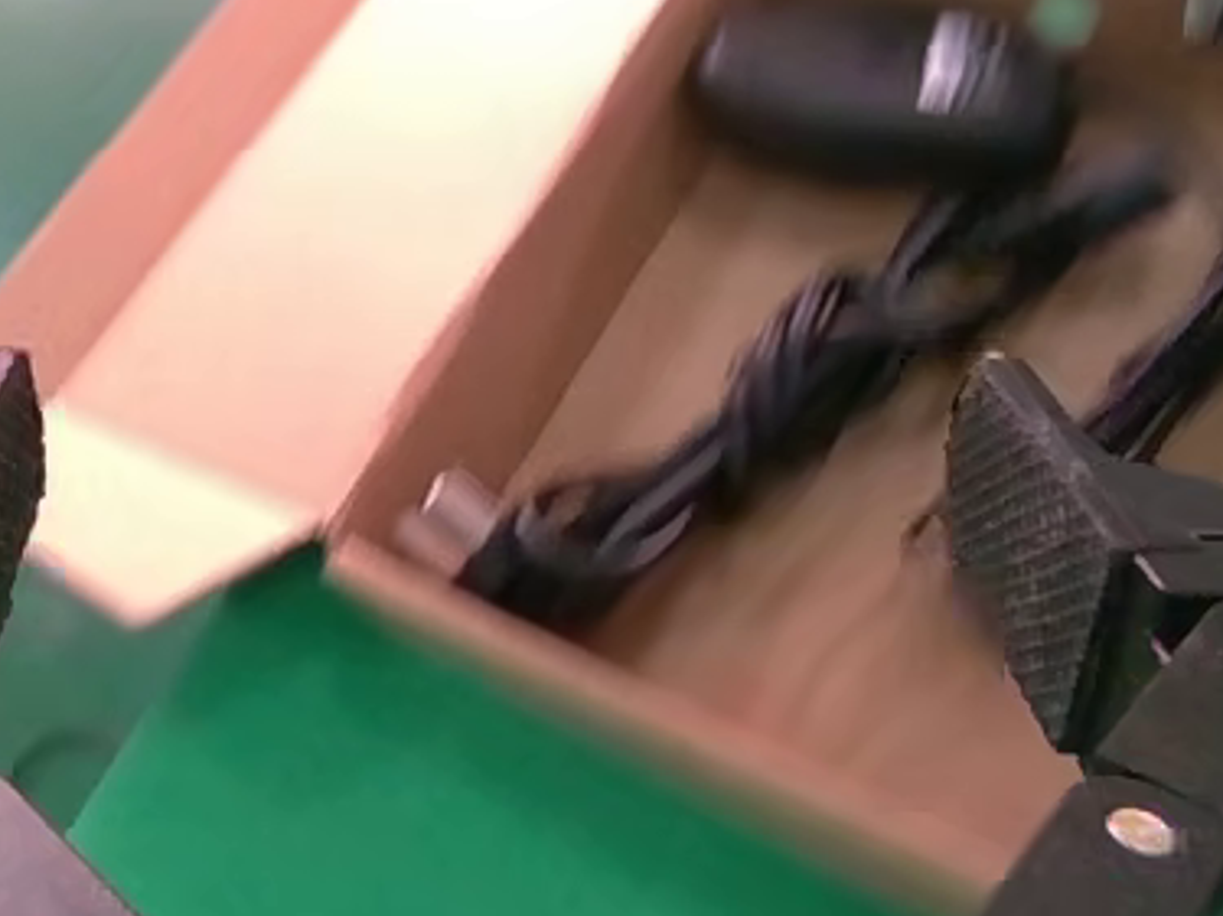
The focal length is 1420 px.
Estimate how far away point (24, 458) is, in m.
0.155
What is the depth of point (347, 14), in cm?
51.3
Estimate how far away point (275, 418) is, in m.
0.398
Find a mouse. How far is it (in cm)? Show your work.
Pixel: (878, 83)
Opposite edges: (688, 83), (1076, 109)
Span in pixels = √((1076 - 688)² + (109 - 83)²) = 389 px
Physical span ≈ 10.3 cm
Distance from the camera = focal length · physical span / span in pixels = 1420 · 10.3 / 389 = 37.6 cm
